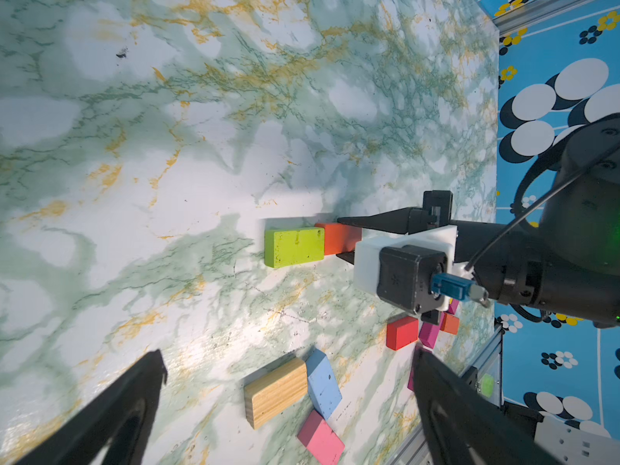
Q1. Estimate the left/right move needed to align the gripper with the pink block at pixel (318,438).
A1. 3.6 centimetres right

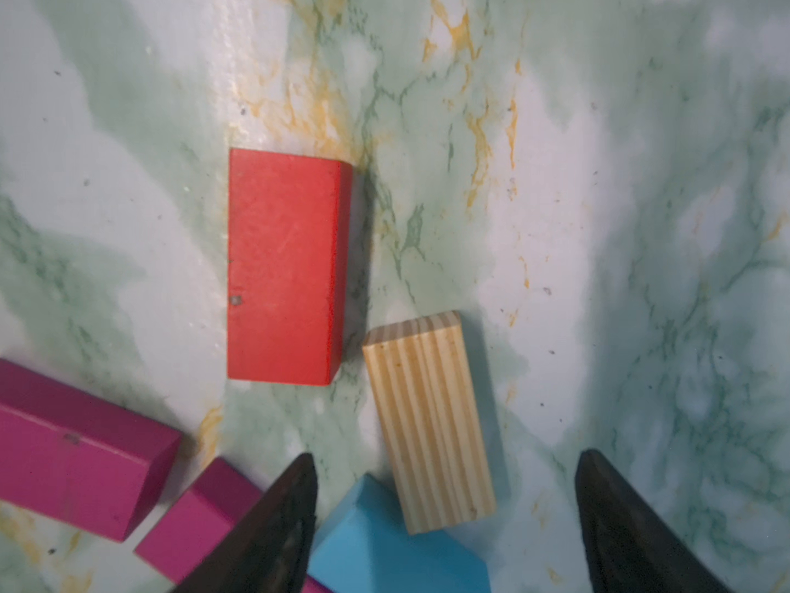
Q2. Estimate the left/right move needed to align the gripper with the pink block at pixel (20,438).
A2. 11.8 centimetres left

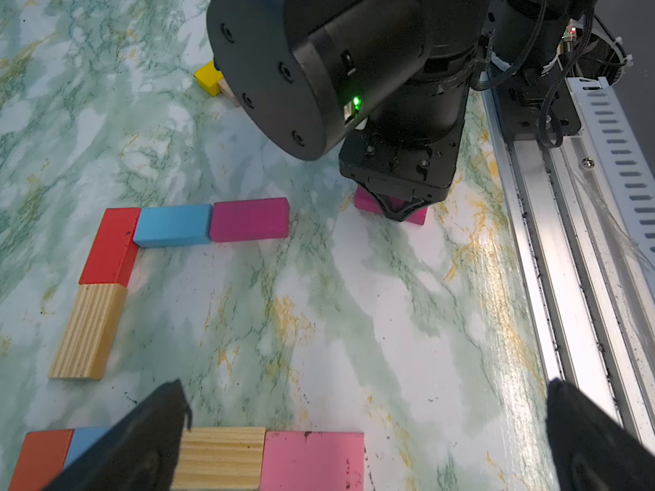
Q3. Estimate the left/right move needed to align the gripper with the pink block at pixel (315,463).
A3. 2.5 centimetres left

